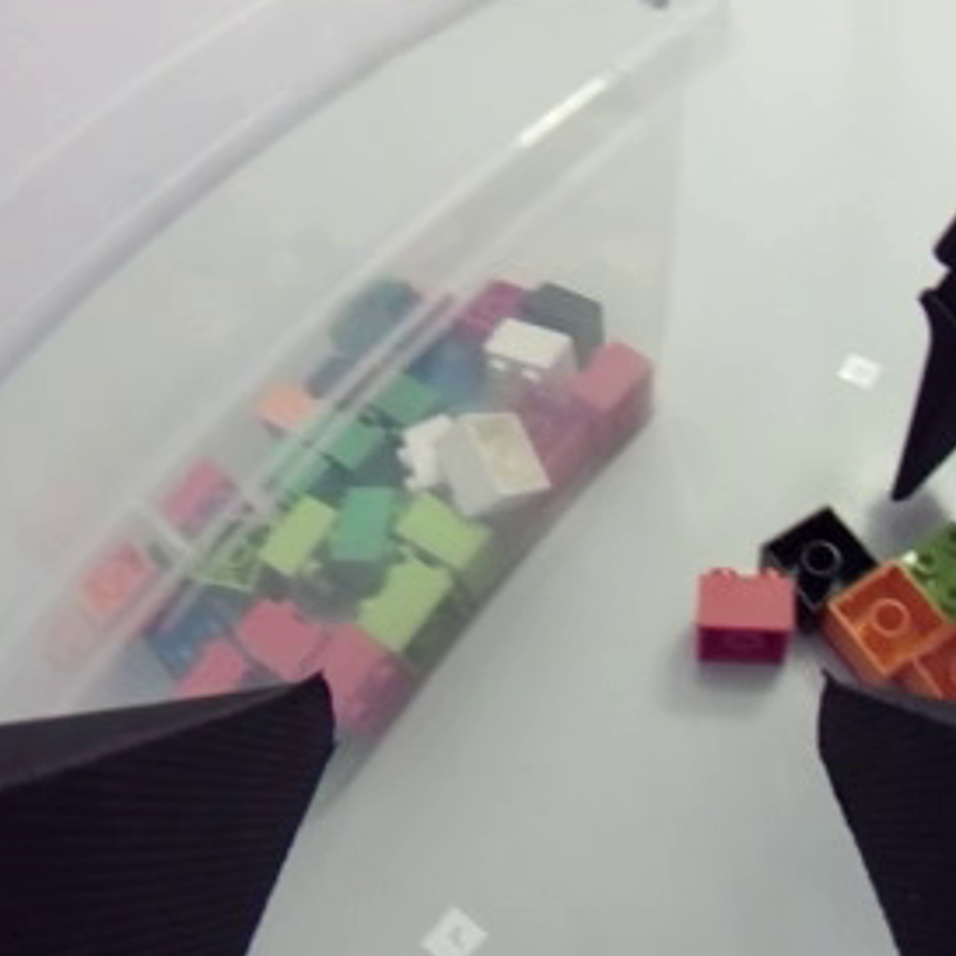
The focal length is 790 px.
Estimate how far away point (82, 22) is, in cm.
37.3
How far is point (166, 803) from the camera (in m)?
0.06
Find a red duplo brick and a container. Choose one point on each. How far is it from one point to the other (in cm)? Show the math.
Red duplo brick: at (740, 600), depth ≈ 25.3 cm
Container: at (236, 400), depth ≈ 13.0 cm
Difference across the image ≈ 12.5 cm
Depth difference = 25.3 - 13.0 = 12.3 cm
Total distance = √(difference across the image² + depth difference²) = √(12.5² + 12.3²) = 17.5 cm
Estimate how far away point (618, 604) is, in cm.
29.3
